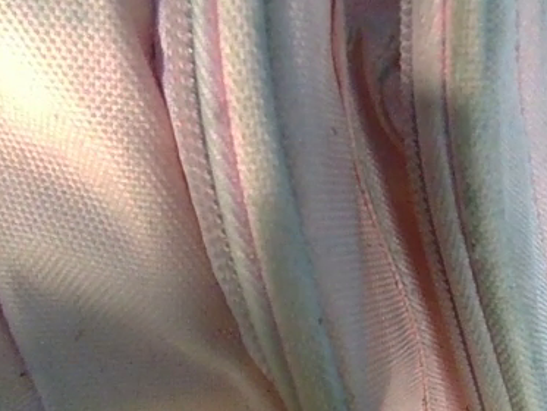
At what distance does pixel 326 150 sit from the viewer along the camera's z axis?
0.243 feet

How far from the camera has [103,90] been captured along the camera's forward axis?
0.237 feet

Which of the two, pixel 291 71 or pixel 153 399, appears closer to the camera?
pixel 291 71

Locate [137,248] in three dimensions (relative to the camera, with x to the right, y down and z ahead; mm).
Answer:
(-18, 6, 78)

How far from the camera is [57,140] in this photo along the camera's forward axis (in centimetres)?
7.7

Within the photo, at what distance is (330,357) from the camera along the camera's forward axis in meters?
0.073

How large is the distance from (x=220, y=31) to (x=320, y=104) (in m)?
0.015

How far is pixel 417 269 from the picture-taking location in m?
0.088

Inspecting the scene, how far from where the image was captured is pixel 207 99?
6.9 cm

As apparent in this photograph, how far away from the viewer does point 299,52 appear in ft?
0.229

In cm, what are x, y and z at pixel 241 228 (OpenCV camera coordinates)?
(-0.4, 0.3, 7.0)

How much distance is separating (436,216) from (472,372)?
27 millimetres

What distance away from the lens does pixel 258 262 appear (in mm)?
71

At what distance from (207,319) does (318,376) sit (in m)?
0.018

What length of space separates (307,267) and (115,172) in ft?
0.089

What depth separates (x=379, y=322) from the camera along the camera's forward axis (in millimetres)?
83

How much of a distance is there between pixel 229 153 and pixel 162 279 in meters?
0.021

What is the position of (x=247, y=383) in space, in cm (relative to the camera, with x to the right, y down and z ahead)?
(-0.4, 2.7, 8.4)
